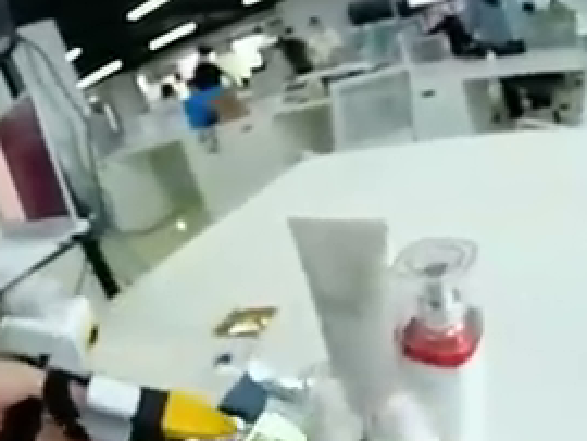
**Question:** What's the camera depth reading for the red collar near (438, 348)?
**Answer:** 8.2 inches

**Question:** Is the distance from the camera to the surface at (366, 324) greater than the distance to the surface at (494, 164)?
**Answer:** No

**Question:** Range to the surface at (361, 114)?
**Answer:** 75.6 inches

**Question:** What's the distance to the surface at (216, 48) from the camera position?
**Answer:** 200.7 inches

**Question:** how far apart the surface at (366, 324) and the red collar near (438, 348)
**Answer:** 1.6 inches

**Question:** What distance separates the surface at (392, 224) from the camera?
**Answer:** 27.4 inches

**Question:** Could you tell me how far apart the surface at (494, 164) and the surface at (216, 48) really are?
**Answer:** 190.1 inches

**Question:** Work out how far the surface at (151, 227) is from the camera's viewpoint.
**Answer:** 150.5 inches

